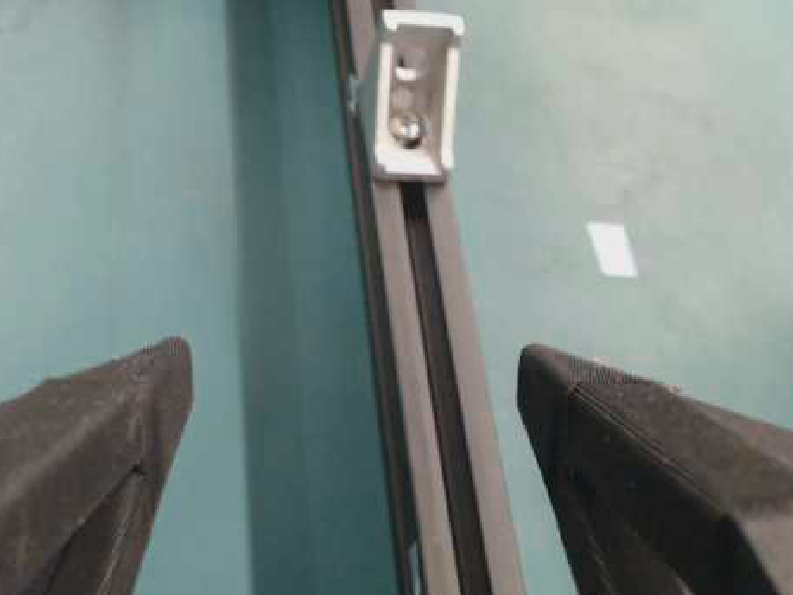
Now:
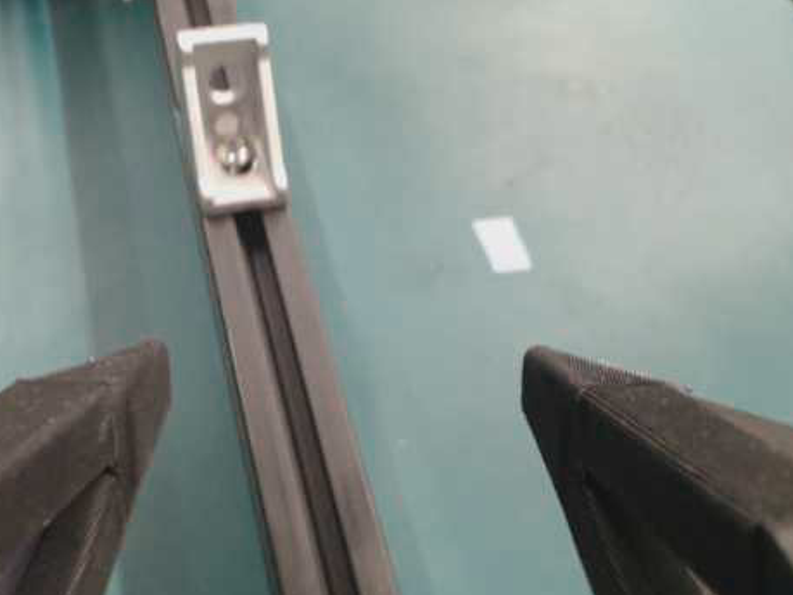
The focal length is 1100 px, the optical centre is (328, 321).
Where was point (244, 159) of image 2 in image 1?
[415, 135]
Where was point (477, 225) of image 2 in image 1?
[592, 229]
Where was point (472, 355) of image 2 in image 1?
[575, 346]
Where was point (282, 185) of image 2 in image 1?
[447, 164]
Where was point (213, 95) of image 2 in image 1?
[398, 71]
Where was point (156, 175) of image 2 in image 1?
[307, 127]
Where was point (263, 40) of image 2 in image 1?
[458, 30]
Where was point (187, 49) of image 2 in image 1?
[392, 27]
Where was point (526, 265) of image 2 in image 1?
[631, 273]
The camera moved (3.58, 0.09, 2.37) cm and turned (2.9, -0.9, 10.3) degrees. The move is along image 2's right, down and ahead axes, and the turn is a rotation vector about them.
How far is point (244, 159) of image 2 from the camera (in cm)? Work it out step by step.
In image 1: (415, 135)
Lens distortion: small
Without the rotation = (415, 135) rotated by (-2.9, 0.9, -10.3) degrees = (402, 177)
Disparity in x = 402 - 244 = 158 px
Pixels from centre = 402 - 328 = 74 px
Depth = (focal length · move right - pixels from centre · move ahead) / disparity = (1100 · 3.58 - 74 · 2.37) / 158 = (3938 - 175.38) / 158 = 3762.62 / 158 = 23.8 cm
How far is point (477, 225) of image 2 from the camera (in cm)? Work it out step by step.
In image 1: (592, 229)
Lens distortion: small
Without the rotation = (592, 229) rotated by (-2.9, 0.9, -10.3) degrees = (593, 237)
Disparity in x = 593 - 477 = 116 px
Pixels from centre = 593 - 328 = 265 px
Depth = (focal length · move right - pixels from centre · move ahead) / disparity = (1100 · 3.58 - 265 · 2.37) / 116 = (3938 - 628.05) / 116 = 3309.95 / 116 = 28.5 cm
